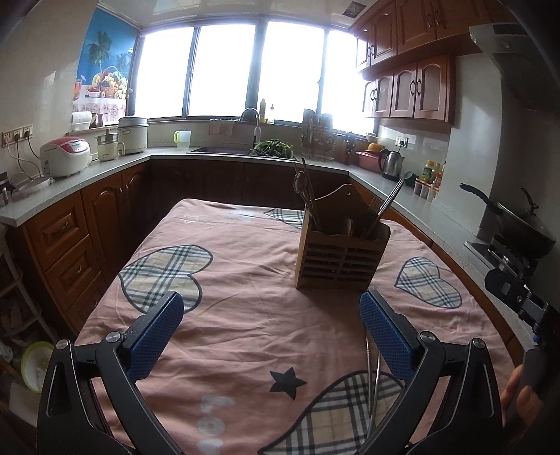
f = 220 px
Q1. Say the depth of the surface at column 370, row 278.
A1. 1.2 feet

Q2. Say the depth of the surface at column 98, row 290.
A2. 2.9 feet

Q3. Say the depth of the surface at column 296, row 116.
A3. 6.2 feet

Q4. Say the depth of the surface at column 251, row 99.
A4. 5.9 feet

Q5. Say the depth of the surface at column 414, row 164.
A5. 4.3 feet

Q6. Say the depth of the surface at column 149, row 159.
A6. 4.3 feet

